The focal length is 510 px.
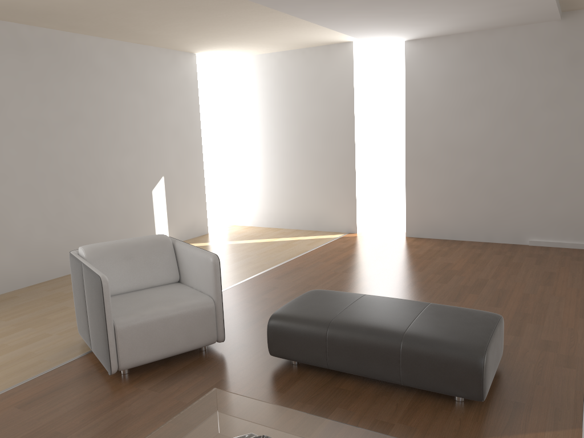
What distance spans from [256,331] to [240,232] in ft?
12.9

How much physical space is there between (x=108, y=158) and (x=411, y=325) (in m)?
4.41

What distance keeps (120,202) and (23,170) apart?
1.25 m

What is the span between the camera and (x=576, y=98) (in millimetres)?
5526

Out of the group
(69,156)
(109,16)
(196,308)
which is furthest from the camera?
(69,156)

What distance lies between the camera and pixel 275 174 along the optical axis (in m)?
7.64

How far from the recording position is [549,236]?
5.88 meters

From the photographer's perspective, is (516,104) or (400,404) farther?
(516,104)

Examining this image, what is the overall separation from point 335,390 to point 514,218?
4.15m

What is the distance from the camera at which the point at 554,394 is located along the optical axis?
8.78 ft

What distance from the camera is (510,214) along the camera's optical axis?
6.06 m

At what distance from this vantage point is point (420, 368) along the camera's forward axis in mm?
2630

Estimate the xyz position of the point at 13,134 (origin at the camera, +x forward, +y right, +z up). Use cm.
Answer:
(495, -272, 82)

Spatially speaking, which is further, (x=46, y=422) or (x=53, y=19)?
(x=53, y=19)

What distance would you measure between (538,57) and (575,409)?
436 cm

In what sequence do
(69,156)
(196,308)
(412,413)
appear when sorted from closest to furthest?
(412,413), (196,308), (69,156)

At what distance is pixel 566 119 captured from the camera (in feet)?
18.4

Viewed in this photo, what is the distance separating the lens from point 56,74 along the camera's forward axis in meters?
5.31

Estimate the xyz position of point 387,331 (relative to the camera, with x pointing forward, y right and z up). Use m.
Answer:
(2.76, 0.52, -0.61)

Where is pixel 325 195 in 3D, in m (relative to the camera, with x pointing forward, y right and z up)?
(7.27, 0.48, 0.34)

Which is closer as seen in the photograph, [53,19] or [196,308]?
[196,308]

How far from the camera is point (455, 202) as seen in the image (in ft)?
20.9

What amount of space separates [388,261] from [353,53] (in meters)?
2.92
